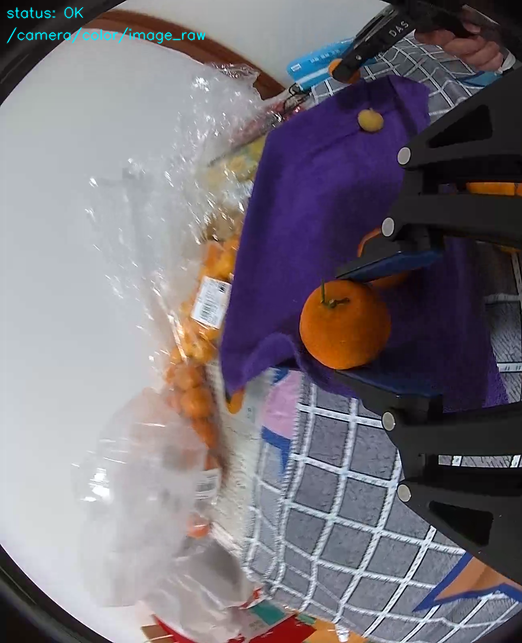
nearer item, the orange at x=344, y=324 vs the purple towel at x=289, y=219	orange
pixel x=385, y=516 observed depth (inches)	5
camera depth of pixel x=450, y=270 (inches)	5
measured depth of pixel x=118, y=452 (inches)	5
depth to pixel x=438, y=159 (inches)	2
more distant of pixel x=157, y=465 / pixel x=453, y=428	pixel x=157, y=465
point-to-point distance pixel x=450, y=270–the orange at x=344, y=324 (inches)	3
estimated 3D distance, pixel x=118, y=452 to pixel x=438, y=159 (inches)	9
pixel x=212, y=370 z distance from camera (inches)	12
